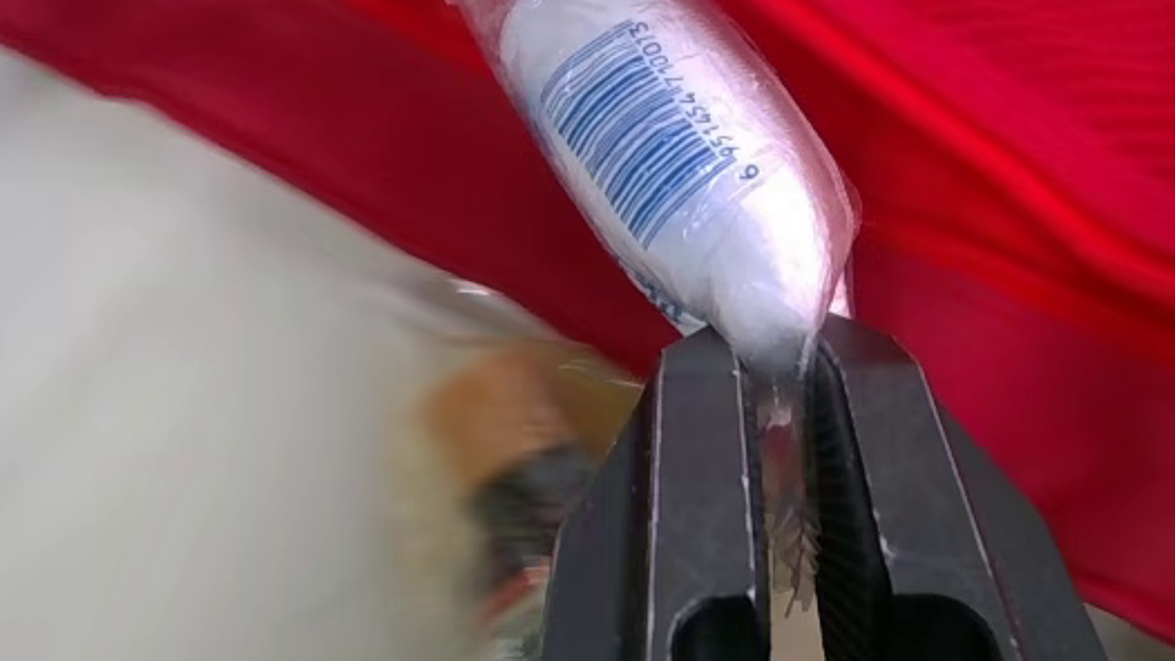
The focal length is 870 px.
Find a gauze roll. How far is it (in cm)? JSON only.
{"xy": [698, 170], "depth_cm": 9.4}
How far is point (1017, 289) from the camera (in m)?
0.114
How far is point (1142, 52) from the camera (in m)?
0.123
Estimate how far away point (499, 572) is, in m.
0.118
